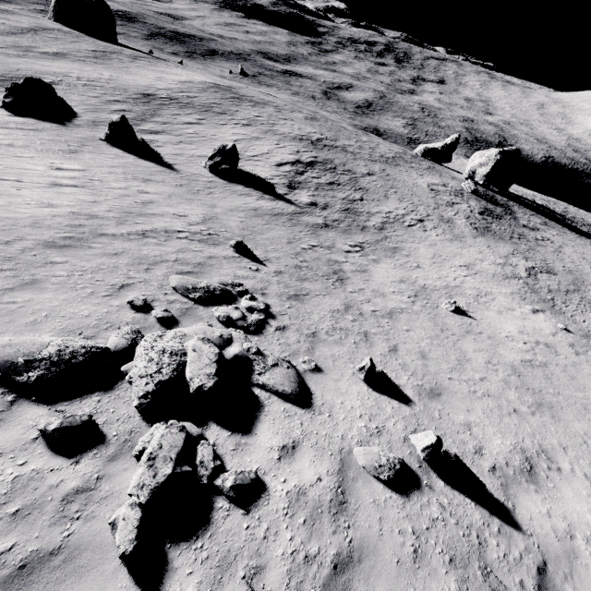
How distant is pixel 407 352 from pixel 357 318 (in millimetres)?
2247

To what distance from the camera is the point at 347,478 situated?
18.9 feet

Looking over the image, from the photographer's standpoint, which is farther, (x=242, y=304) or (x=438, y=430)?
(x=242, y=304)

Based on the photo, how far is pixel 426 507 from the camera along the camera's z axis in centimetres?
580

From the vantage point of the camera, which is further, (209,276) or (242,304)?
(209,276)

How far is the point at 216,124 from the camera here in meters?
34.3

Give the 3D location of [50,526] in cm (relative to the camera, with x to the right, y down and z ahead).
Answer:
(-331, 313, 399)

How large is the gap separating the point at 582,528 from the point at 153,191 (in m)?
21.4

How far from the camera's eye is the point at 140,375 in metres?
6.08

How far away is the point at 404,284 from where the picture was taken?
16.2 m

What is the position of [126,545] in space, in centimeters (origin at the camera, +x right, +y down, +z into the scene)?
(-223, 331, 391)

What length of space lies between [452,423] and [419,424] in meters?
1.22

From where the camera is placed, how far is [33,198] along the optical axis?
12789 mm

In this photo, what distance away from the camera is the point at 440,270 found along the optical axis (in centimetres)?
1944

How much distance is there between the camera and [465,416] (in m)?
8.57

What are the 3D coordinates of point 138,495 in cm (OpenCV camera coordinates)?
(-235, 298, 440)

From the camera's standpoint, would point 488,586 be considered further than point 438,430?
No

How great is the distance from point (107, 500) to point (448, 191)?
4179 cm

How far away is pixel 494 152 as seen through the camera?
44.8 m

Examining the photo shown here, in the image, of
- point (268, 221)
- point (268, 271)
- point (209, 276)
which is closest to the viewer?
point (209, 276)

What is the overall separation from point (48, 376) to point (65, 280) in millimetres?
4031

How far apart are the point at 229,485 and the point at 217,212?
15.2 meters

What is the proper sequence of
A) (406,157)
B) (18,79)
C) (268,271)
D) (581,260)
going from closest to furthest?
1. (268,271)
2. (581,260)
3. (18,79)
4. (406,157)
